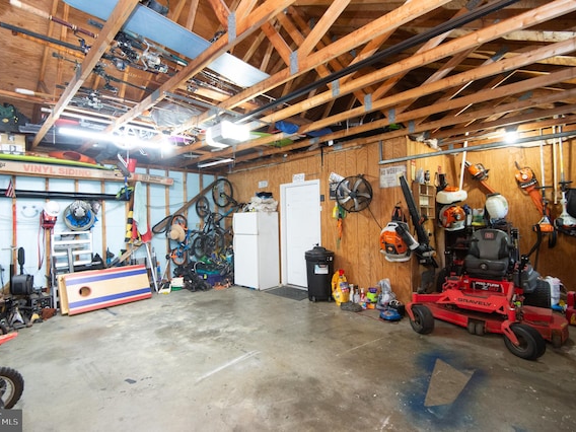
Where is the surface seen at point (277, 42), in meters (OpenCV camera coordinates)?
(-0.10, -1.61, 2.58)

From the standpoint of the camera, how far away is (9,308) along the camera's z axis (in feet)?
13.0

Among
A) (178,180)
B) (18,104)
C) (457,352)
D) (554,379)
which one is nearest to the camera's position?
(554,379)

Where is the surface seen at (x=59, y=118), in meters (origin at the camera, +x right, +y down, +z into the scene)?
(-3.15, -1.34, 3.72)

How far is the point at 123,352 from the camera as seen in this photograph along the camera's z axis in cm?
303

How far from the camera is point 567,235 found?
4.72 metres

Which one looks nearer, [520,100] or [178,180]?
[520,100]

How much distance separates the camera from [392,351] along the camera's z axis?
304 cm

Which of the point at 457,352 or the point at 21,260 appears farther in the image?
the point at 21,260

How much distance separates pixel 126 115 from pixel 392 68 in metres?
3.15

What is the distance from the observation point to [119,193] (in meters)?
5.69

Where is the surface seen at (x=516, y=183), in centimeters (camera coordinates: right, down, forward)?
(404, -58, 513)

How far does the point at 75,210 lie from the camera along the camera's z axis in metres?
4.99

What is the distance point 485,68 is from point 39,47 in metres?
5.03

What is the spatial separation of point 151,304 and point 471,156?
6566 mm

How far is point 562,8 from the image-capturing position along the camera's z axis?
178 centimetres

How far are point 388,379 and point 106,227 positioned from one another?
18.8 feet

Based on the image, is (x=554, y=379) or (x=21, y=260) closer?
(x=554, y=379)

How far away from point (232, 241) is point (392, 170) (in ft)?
13.3

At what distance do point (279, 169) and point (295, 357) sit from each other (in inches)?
163

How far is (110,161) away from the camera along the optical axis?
18.8ft

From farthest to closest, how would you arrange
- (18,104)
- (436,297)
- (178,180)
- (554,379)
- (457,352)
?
(178,180) > (18,104) > (436,297) > (457,352) > (554,379)

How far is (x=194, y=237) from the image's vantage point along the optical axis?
6.90 meters
